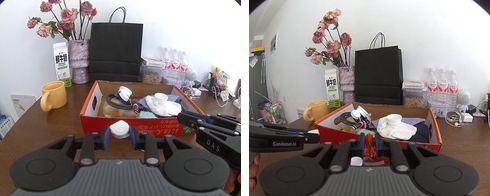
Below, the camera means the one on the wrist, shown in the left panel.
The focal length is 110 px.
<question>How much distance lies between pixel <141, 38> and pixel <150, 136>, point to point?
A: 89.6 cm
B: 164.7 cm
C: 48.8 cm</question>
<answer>C</answer>
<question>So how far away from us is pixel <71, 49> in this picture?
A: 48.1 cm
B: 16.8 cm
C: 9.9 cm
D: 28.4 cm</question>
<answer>A</answer>
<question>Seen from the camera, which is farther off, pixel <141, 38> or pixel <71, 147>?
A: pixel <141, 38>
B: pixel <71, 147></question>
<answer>A</answer>
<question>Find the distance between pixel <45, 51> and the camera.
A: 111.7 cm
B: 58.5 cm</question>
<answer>B</answer>
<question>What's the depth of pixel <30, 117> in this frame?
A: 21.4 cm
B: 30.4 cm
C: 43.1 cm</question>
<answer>B</answer>
